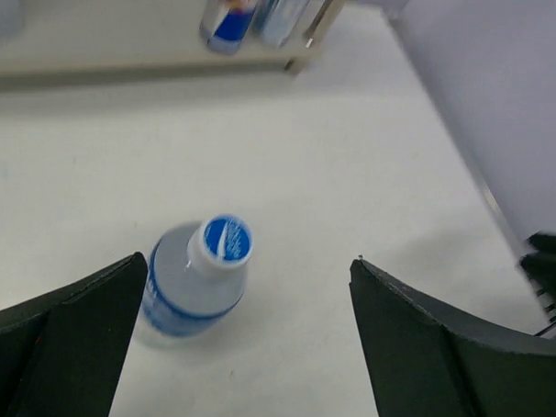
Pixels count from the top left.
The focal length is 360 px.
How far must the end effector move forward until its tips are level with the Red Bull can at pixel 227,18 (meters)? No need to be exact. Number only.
0.34
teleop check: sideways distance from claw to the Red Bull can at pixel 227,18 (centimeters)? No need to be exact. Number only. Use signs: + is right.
-4
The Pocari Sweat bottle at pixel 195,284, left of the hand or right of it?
left
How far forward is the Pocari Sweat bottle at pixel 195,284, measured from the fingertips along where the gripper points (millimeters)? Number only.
16
